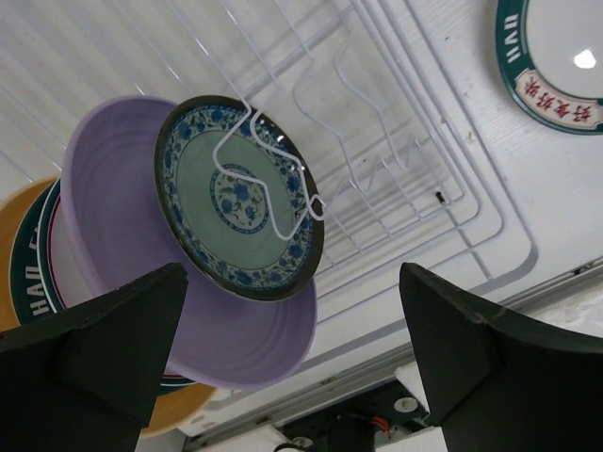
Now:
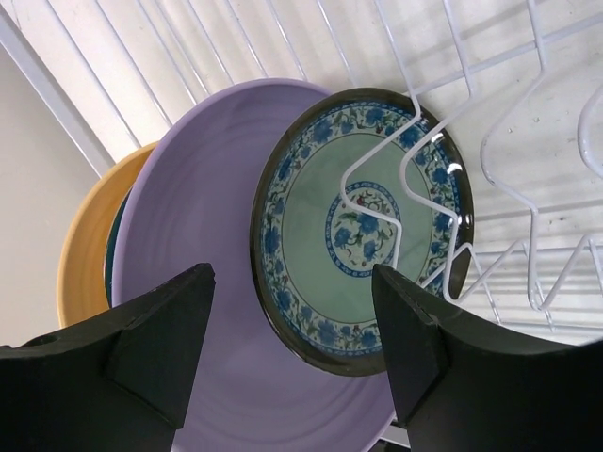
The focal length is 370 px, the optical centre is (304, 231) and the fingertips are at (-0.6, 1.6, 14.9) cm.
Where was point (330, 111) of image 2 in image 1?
[186, 114]
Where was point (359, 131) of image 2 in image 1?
[210, 129]
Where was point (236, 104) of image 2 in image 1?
[116, 116]
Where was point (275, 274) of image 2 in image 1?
[189, 239]
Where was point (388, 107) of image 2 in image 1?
[225, 108]
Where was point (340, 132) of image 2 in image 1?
[197, 131]
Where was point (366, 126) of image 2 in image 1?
[214, 124]
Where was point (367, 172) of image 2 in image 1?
[227, 157]
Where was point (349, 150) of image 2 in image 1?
[207, 142]
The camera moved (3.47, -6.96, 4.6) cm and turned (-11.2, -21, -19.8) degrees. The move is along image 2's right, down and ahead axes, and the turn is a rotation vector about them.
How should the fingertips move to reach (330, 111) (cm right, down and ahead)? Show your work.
In image 1: (186, 114)
Lens distortion: small
Without the rotation = (186, 114) rotated by (11.2, 21, 19.8) degrees = (381, 21)
Parallax in y = 21 - 111 = -90 px
Pixels from centre = 21 - 231 = -210 px
Depth = (focal length * move down - pixels from centre * move ahead) / parallax = (370 * (-6.96) - (-210) * 4.6) / (-90) = (-2575.2 - (-966)) / (-90) = -1609.2 / (-90) = 17.9 cm
Right of the camera = (x - centre x) * depth / focal length = (330 - 304) * 17.9 / 370 = 1.3 cm
Down from the camera = (y - centre y) * depth / focal length = (111 - 231) * 17.9 / 370 = -5.8 cm
From the fingertips = (right, down, depth) - fingertips = (1.3, -5.8, 17.9) - (-0.6, 1.6, 14.9) = (1.9, -7.4, 3.0) cm
Would closing now pinch that exact spot? no
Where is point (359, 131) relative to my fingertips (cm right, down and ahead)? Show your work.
In image 1: (210, 129)
Lens distortion: small
Without the rotation = (210, 129) rotated by (11.2, 21, 19.8) degrees = (400, 43)
Parallax in y = 43 - 131 = -88 px
Pixels from centre = 43 - 231 = -188 px
Depth = (focal length * move down - pixels from centre * move ahead) / parallax = (370 * (-6.96) - (-188) * 4.6) / (-88) = (-2575.2 - (-864.8)) / (-88) = -1710.4 / (-88) = 19.4 cm
Right of the camera = (x - centre x) * depth / focal length = (359 - 304) * 19.4 / 370 = 2.9 cm
Down from the camera = (y - centre y) * depth / focal length = (131 - 231) * 19.4 / 370 = -5.2 cm
From the fingertips = (right, down, depth) - fingertips = (2.9, -5.2, 19.4) - (-0.6, 1.6, 14.9) = (3.5, -6.8, 4.5) cm
Would closing now pinch that exact spot? no
